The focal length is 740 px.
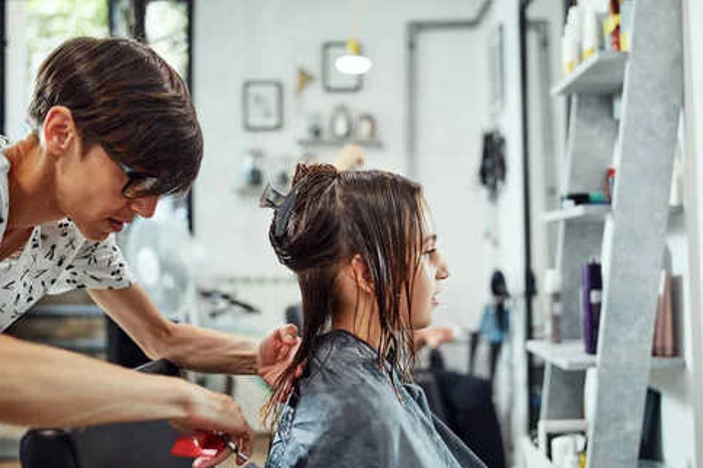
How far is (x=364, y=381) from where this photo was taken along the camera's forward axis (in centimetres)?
121

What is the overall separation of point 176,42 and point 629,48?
4375 millimetres

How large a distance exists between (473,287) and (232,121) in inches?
84.5

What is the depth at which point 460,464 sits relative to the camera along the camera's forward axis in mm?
1432

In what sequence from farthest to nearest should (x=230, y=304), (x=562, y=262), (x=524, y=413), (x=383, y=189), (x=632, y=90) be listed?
(x=230, y=304) → (x=524, y=413) → (x=562, y=262) → (x=632, y=90) → (x=383, y=189)

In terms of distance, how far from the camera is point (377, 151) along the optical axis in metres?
5.43

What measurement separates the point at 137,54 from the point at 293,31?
4.54 meters

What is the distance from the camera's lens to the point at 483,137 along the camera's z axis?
15.6ft

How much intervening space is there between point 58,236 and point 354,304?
1.93ft

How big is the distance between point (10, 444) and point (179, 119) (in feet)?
14.4

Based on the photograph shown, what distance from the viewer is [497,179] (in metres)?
4.53

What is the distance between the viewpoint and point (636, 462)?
1997 mm

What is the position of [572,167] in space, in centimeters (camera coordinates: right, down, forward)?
(71, -21, 235)

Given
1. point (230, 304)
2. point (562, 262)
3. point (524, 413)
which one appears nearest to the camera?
point (562, 262)

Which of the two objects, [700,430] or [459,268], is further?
[459,268]

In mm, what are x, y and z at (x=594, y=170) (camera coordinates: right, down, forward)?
(778, -203, 2349)

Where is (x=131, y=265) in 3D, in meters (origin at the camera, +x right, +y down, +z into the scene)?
(-1.16, 0.17, 3.92)

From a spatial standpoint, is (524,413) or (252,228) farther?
(252,228)

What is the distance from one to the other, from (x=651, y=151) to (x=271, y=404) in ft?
3.94

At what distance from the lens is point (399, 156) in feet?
17.8

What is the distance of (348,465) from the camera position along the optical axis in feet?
3.72

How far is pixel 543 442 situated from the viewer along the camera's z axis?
2.31 metres

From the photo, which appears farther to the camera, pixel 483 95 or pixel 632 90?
pixel 483 95
